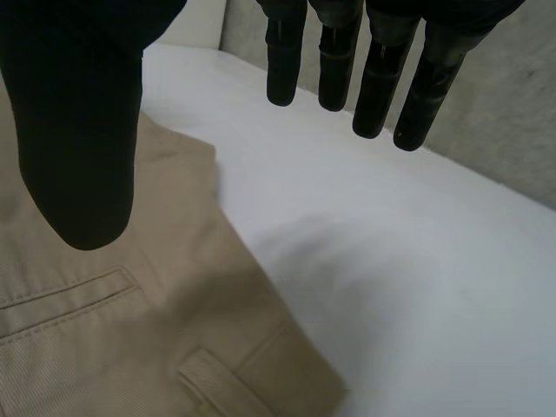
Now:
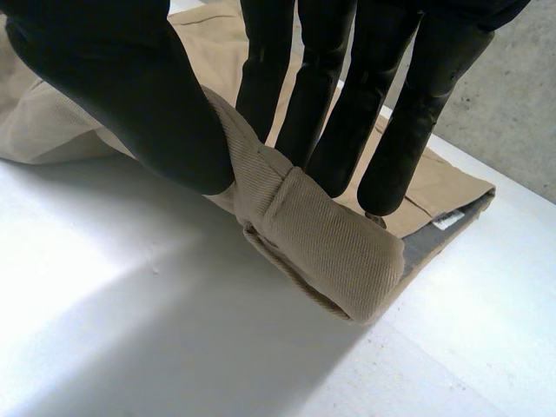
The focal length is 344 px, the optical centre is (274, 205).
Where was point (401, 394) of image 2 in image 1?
out of view
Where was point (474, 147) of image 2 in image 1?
out of view
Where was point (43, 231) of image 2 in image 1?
out of view
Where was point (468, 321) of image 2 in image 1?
out of view
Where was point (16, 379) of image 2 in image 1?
out of view
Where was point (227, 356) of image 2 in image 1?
out of view
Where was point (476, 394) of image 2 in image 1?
out of view
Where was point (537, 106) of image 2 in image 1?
out of view
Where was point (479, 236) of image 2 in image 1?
out of view
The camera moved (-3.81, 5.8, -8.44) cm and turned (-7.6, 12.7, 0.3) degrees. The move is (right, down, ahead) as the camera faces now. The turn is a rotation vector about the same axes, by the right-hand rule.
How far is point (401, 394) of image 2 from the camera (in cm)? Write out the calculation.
Same point in image 1: out of view, so can't triangulate
Estimated depth ≈ 16.3 cm
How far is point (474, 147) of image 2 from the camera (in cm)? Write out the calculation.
Same point in image 1: out of view, so can't triangulate
Estimated depth ≈ 61.7 cm
